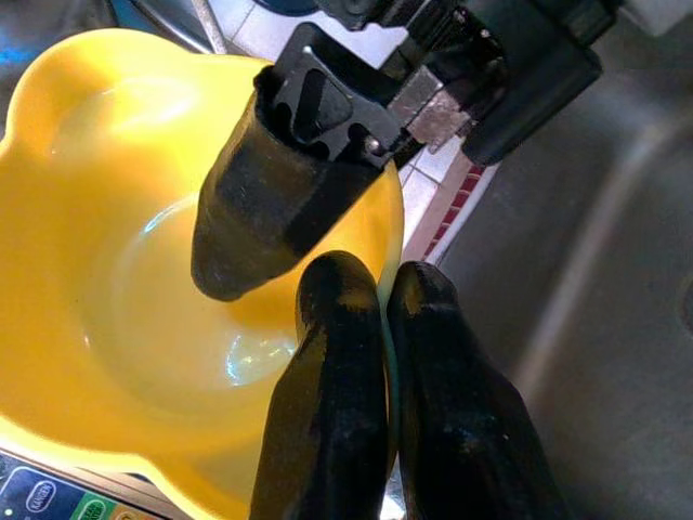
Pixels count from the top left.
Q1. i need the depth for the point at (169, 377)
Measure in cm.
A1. 14.2 centimeters.

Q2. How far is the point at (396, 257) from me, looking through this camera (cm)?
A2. Around 9.1 centimeters.

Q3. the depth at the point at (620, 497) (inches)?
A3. I'd say 11.8 inches.

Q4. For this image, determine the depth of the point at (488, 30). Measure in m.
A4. 0.073 meters or so.

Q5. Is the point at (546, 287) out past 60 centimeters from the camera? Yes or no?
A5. No

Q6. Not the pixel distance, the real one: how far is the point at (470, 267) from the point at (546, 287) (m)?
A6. Straight line: 0.086 meters.

